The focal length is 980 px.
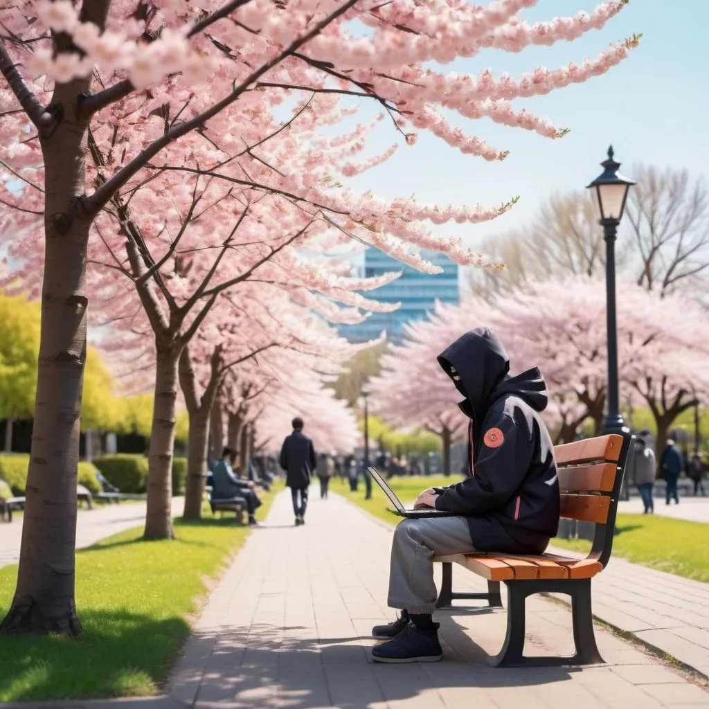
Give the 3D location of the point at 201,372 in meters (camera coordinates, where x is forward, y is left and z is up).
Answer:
(24.81, 3.89, -0.47)

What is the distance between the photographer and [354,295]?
12461 mm

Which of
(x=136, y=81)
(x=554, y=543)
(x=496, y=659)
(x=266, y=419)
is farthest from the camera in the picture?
(x=266, y=419)

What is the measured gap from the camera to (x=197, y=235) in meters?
12.0

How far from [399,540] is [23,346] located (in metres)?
33.7

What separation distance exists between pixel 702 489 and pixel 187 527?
24736mm

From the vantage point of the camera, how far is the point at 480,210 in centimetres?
834

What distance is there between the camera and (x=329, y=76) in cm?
838

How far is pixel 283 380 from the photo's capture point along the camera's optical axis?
26.2 metres

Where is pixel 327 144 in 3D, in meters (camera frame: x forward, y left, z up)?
(12.59, 0.35, 2.70)

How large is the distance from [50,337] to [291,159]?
5.37 meters

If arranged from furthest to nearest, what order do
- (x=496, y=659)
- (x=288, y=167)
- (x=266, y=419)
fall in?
(x=266, y=419) > (x=288, y=167) > (x=496, y=659)

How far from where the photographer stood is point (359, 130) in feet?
41.9

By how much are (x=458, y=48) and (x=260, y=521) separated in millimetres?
15782

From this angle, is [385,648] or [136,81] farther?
[385,648]

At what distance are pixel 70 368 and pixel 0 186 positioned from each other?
533cm

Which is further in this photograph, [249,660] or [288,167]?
[288,167]

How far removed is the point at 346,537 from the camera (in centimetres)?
1552

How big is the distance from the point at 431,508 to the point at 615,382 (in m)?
7.53

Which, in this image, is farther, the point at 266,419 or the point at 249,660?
the point at 266,419

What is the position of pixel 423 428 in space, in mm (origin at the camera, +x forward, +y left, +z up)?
(72875, -5133, -5546)

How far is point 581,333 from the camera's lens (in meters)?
34.5

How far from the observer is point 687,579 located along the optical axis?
9172 millimetres
